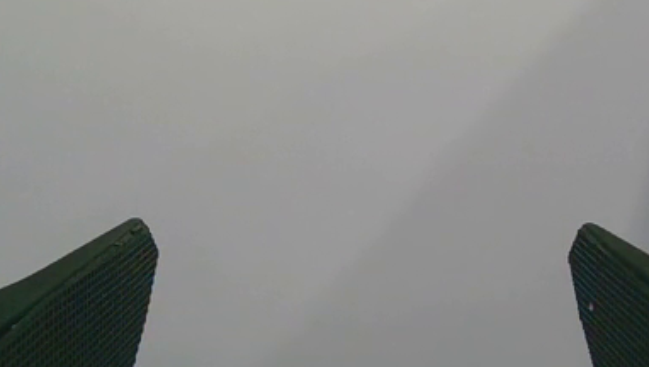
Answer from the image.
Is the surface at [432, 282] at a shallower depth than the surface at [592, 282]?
No
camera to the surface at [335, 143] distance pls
About 69 centimetres
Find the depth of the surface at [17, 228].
About 61 centimetres
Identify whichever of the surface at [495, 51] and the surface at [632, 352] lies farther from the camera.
The surface at [495, 51]
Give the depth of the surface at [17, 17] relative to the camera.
About 61 centimetres
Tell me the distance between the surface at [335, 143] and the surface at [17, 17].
About 29 centimetres
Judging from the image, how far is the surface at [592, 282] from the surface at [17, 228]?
About 56 centimetres
